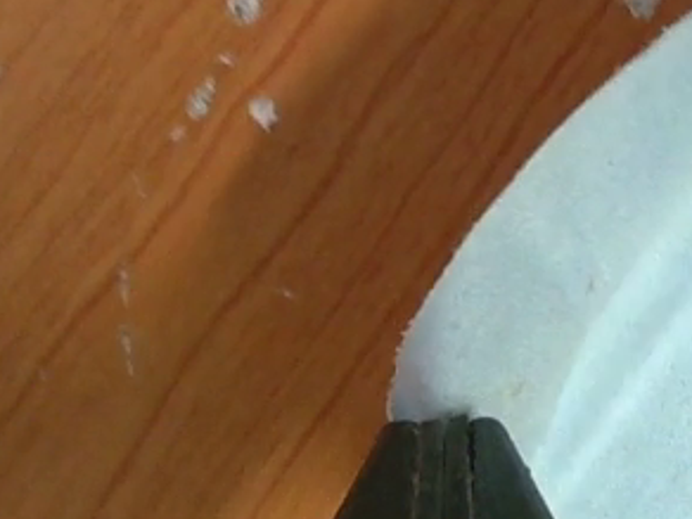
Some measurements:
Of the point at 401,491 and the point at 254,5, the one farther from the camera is the point at 254,5.
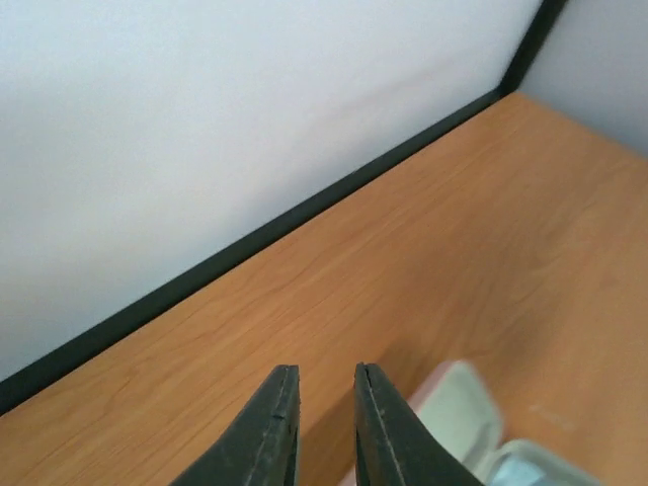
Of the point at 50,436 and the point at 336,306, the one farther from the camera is the point at 336,306.
